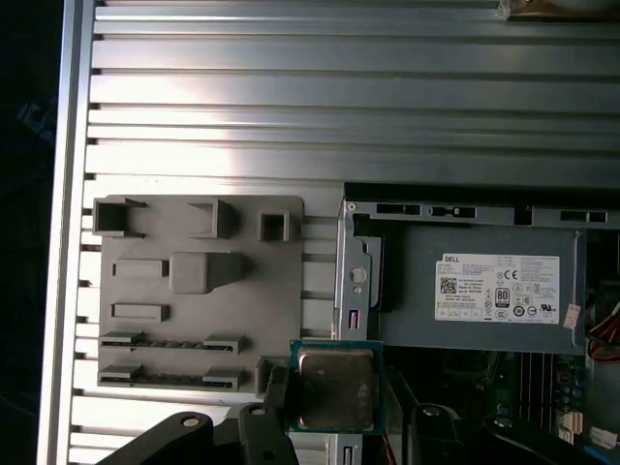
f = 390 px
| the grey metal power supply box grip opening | 7.8 cm |
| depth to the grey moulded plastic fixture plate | 26.7 cm |
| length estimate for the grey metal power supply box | 11.2 cm |
